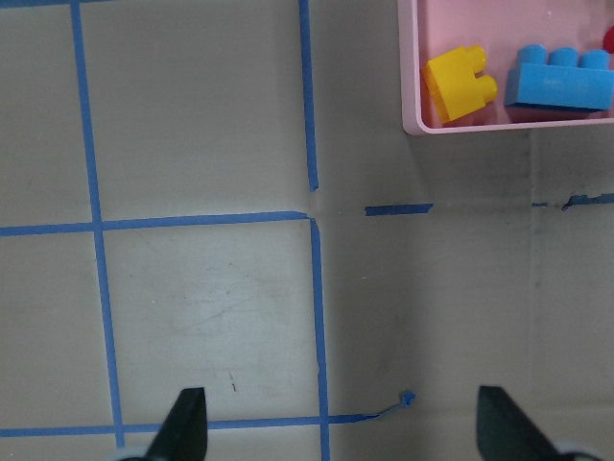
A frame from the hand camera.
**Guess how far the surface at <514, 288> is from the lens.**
0.50 m.

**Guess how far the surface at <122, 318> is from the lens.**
0.50 m.

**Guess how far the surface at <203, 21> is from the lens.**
0.47 m.

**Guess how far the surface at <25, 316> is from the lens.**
0.50 m.

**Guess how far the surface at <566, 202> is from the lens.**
0.48 m.

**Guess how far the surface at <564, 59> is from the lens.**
0.44 m.

